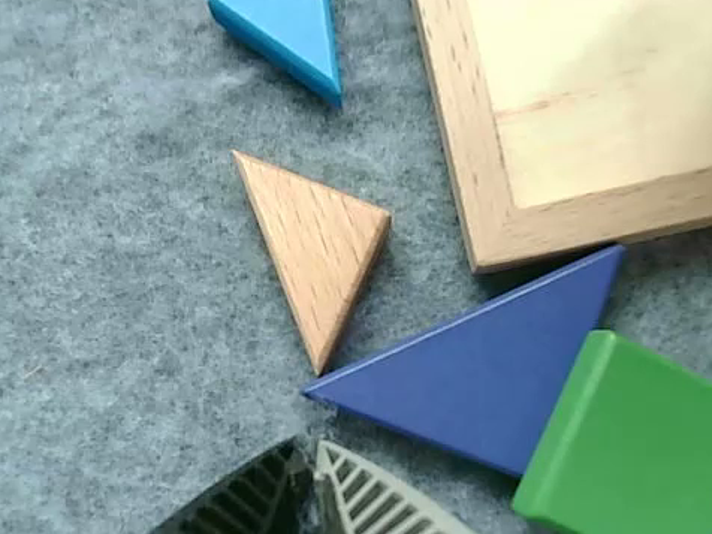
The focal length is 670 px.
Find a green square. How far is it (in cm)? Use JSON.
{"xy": [642, 452], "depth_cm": 11.8}
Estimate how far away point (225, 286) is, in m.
0.141
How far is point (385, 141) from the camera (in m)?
0.140
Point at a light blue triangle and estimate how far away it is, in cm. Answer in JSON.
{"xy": [283, 32], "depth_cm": 13.6}
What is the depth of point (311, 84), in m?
0.137
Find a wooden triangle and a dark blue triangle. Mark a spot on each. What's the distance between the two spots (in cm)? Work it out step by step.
Wooden triangle: at (317, 250), depth ≈ 13.2 cm
Dark blue triangle: at (485, 371), depth ≈ 12.6 cm
Offset across the image ≈ 3.9 cm
Depth offset = 13.2 − 12.6 = 0.6 cm
Distance = √(offset across the image² + depth offset²) = √(3.9² + 0.6²) = 3.9 cm
